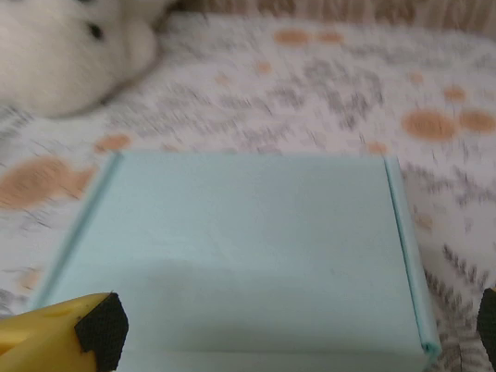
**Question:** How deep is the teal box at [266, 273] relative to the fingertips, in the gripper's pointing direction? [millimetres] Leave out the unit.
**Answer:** 43

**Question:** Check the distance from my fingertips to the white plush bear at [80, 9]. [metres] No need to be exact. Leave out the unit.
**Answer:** 0.25

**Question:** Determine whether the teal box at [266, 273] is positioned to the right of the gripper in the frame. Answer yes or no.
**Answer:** no

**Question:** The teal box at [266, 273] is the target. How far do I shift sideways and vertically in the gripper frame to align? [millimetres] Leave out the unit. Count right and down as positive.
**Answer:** -14, 26

